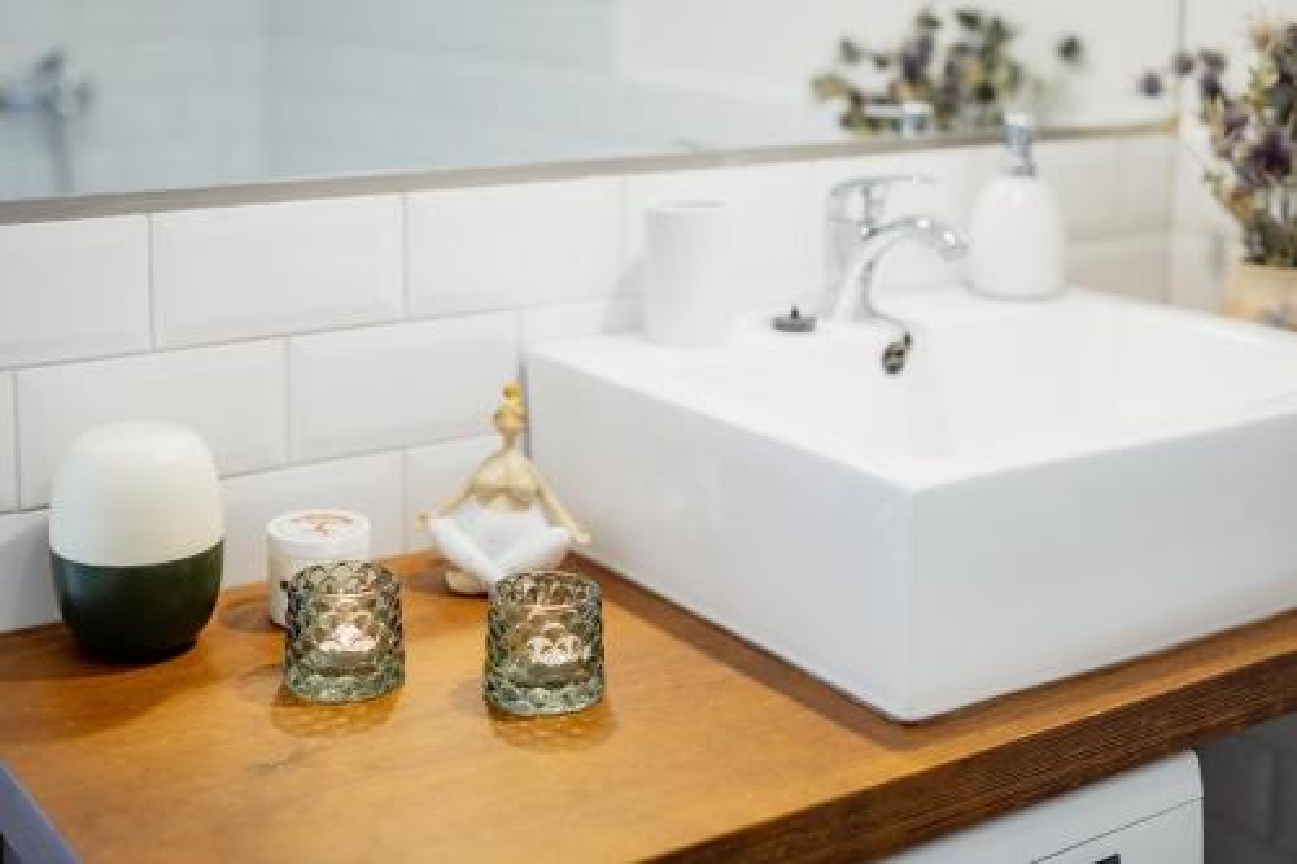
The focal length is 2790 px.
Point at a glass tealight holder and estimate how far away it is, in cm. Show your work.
Position in the image: (546, 644)
Edge pixels: (535, 714), (551, 572)
Span in pixels = sqrt((551 - 535)**2 + (714 - 572)**2) = 143 px
True span ~ 9.4 cm
Distance = focal length * true span / span in pixels = 2790 * 9.4 / 143 = 183.4 cm
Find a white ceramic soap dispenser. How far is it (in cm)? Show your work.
Position in the image: (1018, 227)
Edge pixels: (1015, 297), (1018, 115)
Span in pixels = sqrt((1018 - 1015)**2 + (297 - 115)**2) = 182 px
True span ~ 15.5 cm
Distance = focal length * true span / span in pixels = 2790 * 15.5 / 182 = 237.6 cm
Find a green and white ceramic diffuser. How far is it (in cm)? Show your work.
Position in the image: (136, 538)
Edge pixels: (130, 657), (138, 424)
Span in pixels = sqrt((138 - 130)**2 + (657 - 424)**2) = 233 px
True span ~ 15.8 cm
Distance = focal length * true span / span in pixels = 2790 * 15.8 / 233 = 189.2 cm
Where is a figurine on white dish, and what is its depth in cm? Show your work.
Position in the image: (501, 515)
Edge pixels: (481, 592), (520, 387)
Span in pixels = sqrt((520 - 481)**2 + (592 - 387)**2) = 209 px
True span ~ 15.1 cm
Distance = focal length * true span / span in pixels = 2790 * 15.1 / 209 = 201.6 cm
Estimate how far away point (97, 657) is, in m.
1.925
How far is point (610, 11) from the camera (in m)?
2.574
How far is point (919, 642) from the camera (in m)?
1.809
